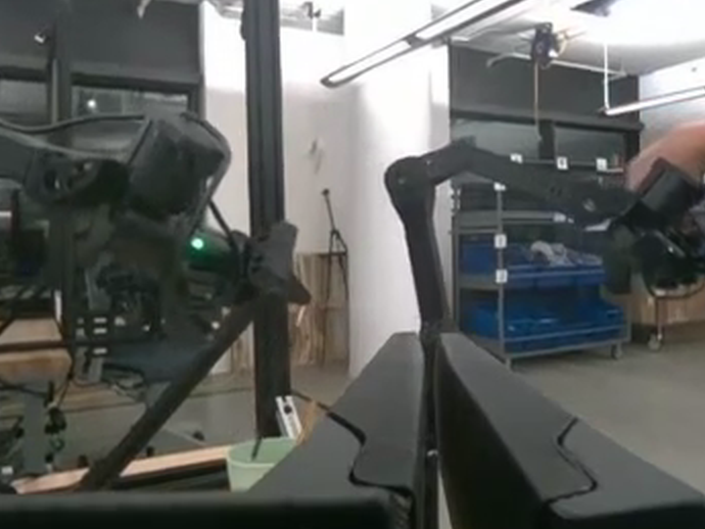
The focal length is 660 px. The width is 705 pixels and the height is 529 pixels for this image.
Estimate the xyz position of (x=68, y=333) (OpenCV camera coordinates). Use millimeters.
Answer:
(-895, 219, 2138)

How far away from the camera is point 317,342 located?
497.1cm

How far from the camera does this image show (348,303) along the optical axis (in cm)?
487.8

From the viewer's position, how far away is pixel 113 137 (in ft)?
1.99

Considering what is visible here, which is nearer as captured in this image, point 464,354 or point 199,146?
point 464,354

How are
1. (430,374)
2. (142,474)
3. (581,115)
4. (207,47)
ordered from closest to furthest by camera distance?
1. (430,374)
2. (142,474)
3. (207,47)
4. (581,115)

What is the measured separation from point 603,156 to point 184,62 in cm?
343.7

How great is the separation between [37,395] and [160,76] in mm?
3084

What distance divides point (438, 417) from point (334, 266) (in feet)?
15.97

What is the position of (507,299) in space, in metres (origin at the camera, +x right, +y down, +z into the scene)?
(1.319, 0.293, 5.563)

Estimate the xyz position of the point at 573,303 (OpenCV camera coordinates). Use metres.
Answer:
(1.935, 0.339, 5.717)

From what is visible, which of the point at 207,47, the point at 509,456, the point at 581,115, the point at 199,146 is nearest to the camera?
the point at 509,456

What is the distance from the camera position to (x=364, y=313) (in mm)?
4696

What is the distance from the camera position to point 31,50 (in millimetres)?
4205

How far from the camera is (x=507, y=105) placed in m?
5.30

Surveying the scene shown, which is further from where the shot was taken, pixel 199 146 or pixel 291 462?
pixel 199 146

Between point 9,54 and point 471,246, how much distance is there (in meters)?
3.61

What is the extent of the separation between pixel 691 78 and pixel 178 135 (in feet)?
18.64

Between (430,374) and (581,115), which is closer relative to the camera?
(430,374)

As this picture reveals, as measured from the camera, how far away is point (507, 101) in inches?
208.82

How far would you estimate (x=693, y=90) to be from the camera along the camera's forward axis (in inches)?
204.67

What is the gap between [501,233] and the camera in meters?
5.51

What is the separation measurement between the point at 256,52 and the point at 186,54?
399.4 cm
